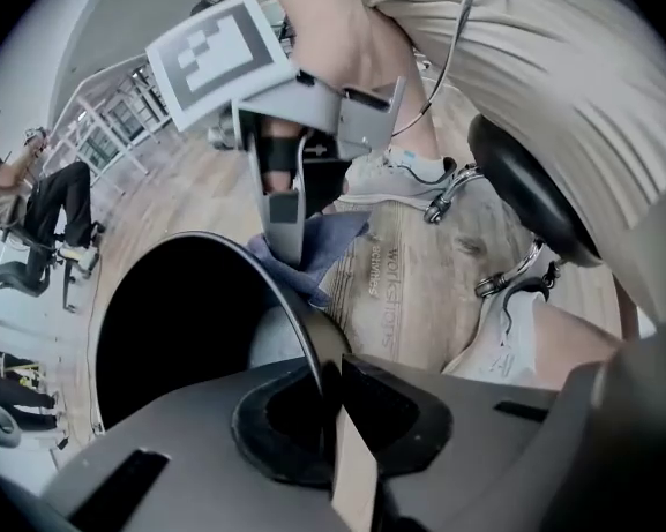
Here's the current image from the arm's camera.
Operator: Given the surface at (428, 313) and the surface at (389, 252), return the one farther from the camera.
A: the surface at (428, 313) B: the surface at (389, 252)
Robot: B
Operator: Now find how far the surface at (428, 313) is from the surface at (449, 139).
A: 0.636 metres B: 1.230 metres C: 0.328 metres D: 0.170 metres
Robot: A
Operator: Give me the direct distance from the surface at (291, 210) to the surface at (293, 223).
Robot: 0.010 metres
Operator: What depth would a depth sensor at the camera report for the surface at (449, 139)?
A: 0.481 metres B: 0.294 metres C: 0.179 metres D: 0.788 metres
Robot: A
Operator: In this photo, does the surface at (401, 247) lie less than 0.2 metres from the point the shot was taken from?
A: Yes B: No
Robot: B
